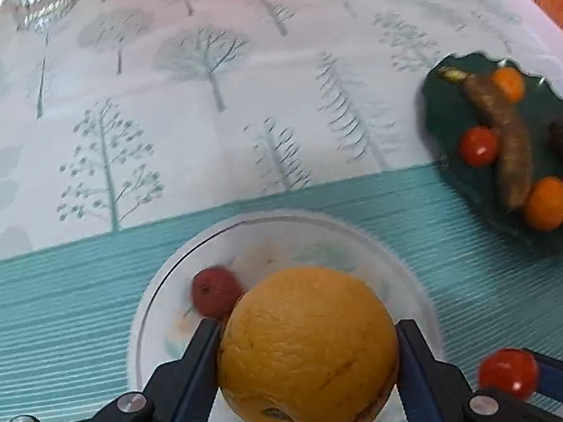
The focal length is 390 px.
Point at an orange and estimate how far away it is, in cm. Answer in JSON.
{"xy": [306, 366], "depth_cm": 9.2}
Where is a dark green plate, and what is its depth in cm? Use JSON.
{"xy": [450, 114], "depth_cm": 32.2}
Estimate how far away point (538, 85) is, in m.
0.36
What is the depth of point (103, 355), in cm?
21.2
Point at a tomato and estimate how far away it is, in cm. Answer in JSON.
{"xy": [479, 145], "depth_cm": 29.5}
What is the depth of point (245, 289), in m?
0.24
